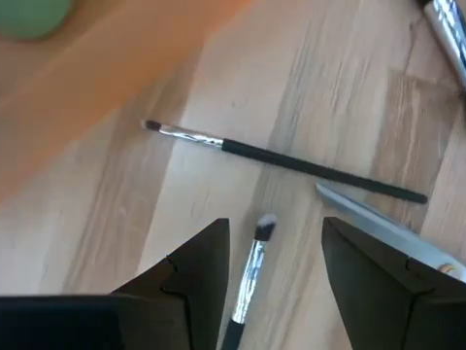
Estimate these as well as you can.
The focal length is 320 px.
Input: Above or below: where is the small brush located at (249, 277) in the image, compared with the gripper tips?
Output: below
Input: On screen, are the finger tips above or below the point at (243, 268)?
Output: above
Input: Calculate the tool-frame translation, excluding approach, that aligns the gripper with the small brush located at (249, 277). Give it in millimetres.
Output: 11 left and 41 down
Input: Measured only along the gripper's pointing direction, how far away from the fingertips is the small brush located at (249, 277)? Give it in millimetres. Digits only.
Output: 29
